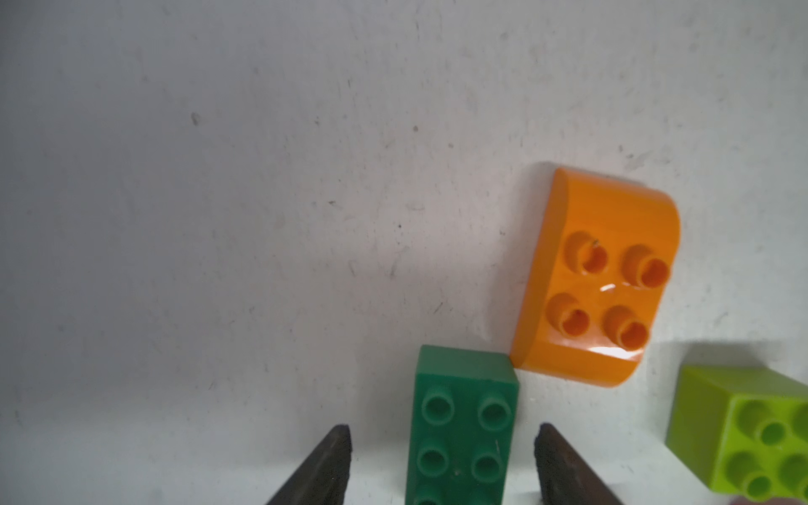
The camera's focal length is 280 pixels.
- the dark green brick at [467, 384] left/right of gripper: Right.
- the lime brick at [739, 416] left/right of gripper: Right.
